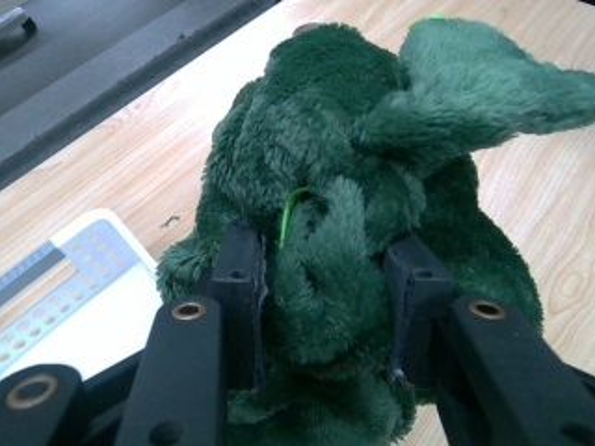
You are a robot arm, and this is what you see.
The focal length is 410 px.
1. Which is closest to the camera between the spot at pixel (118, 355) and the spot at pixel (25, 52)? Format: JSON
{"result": "spot at pixel (118, 355)"}
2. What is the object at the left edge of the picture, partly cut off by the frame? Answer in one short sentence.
It is a white, flat-looking object with rounded corners and rows of small tan dots on a grey area.
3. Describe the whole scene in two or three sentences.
A black two-jawed gripper reaches in from the bottom of the view, with a fuzzy dark green item between its jaws. The surface underneath has a light wood grain. A white object with rows of dots sits at the left, and a dark grey area fills the upper left corner.
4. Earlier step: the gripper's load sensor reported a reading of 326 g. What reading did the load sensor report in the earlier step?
326 g
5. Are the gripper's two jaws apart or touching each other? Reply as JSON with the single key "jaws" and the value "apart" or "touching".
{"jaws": "apart"}
